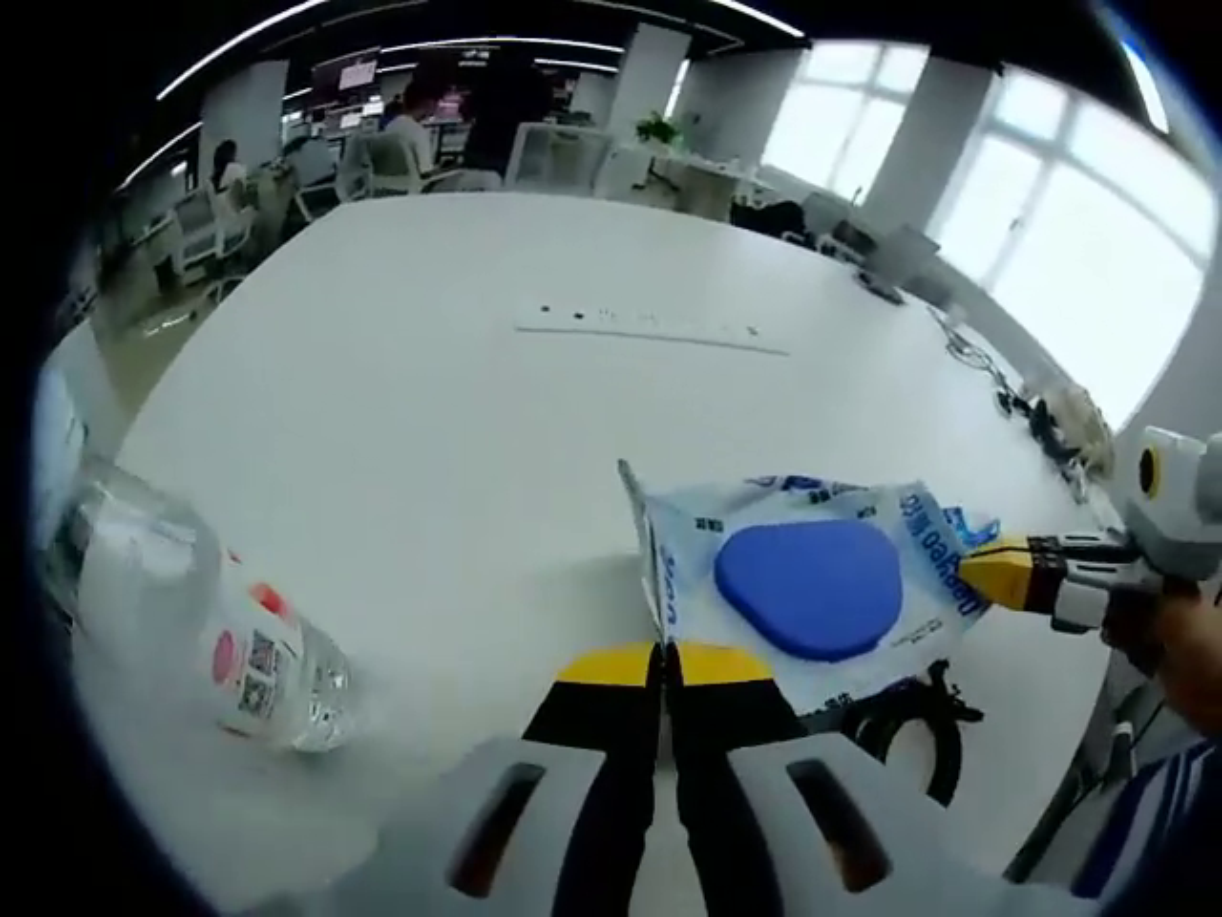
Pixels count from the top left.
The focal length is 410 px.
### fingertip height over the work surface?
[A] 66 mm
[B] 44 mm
A

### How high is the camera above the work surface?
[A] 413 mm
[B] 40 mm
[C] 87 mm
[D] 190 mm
D

